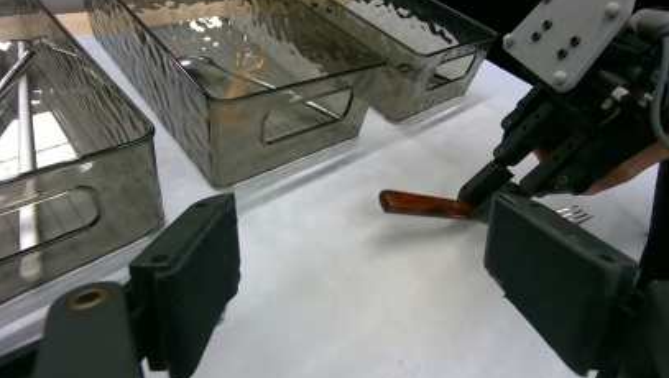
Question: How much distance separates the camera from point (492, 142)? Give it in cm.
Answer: 38.6cm

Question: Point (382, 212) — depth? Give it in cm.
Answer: 27.7cm

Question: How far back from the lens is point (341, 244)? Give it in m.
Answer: 0.248m

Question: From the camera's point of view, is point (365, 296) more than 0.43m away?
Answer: no

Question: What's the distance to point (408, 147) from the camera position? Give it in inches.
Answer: 13.6in

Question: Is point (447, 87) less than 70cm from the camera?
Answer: yes

